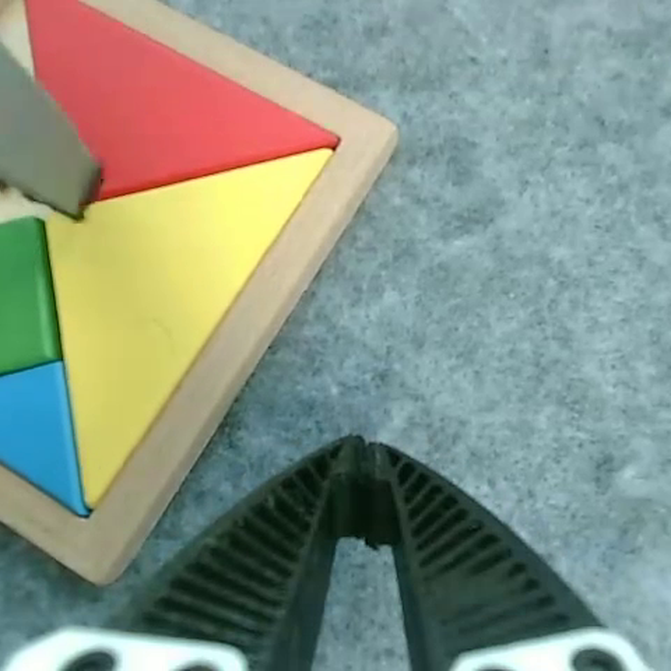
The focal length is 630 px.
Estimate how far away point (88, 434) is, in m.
0.135
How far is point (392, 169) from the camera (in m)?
0.157
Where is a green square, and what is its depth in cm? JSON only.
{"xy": [2, 325], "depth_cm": 14.0}
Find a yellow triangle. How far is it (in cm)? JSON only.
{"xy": [150, 271], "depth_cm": 14.3}
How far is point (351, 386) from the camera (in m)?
0.145
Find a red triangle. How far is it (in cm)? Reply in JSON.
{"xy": [162, 119], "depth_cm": 15.1}
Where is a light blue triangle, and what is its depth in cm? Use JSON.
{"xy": [14, 415], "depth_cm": 13.6}
